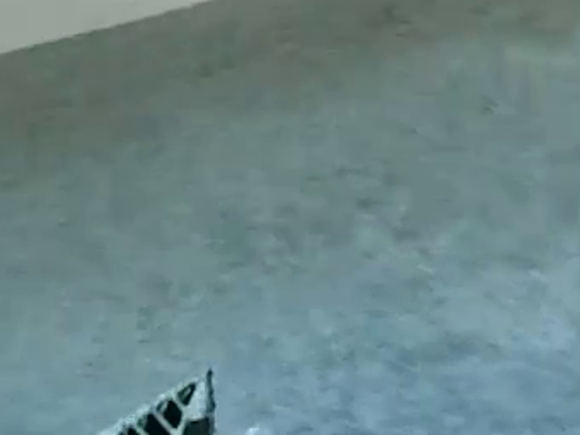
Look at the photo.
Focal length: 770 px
The estimated depth of the spot at pixel (x=92, y=16) from the camera is 0.468 meters.
Measured from the camera, the spot at pixel (x=0, y=340) is 0.321 meters away.
The depth of the spot at pixel (x=121, y=24) is 0.460 meters.
The distance between the camera and the spot at pixel (x=28, y=53) comes out to 0.458 meters.
Measured from the camera, the spot at pixel (x=377, y=353) is 0.285 meters away.
